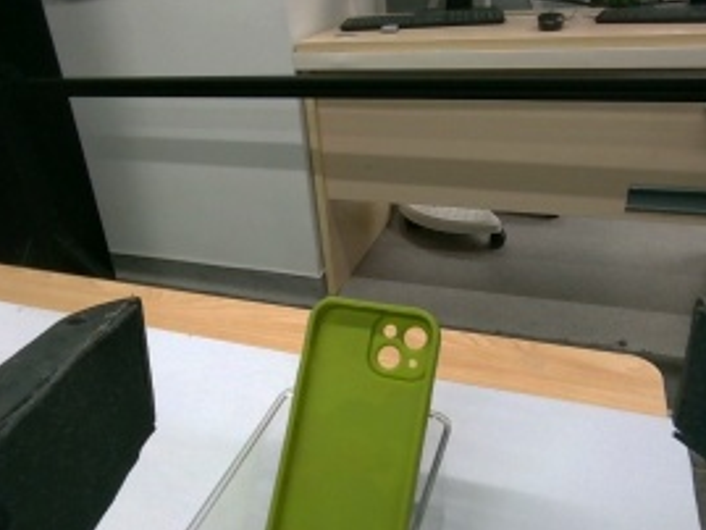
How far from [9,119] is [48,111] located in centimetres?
9.3

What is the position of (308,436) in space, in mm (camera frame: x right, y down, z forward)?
(-25, 95, 314)

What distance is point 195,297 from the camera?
62.3cm

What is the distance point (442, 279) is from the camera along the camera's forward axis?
5.971 ft

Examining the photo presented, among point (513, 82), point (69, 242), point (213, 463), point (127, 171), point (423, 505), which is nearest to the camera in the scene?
point (423, 505)

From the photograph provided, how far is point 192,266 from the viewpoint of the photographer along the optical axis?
188.3 cm

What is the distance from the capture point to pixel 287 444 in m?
0.309

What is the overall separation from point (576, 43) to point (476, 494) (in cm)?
112.0

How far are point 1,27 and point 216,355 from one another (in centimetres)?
133.9

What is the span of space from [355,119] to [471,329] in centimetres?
64.6

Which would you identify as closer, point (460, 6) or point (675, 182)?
point (675, 182)

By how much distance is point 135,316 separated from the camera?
3.50 inches

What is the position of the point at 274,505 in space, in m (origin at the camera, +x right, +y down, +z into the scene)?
(-0.042, 0.130, 0.303)

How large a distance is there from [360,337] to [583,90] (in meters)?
0.806

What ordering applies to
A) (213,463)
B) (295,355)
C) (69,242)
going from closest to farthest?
1. (213,463)
2. (295,355)
3. (69,242)

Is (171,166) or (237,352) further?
(171,166)

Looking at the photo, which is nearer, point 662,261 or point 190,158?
point 190,158

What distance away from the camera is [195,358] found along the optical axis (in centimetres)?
48.9

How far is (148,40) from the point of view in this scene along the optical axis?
1540 mm

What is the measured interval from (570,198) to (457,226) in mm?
595

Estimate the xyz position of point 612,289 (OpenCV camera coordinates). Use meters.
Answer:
(0.779, 0.075, 1.692)

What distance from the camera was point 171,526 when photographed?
13.30 inches

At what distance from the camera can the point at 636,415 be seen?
1.266 ft
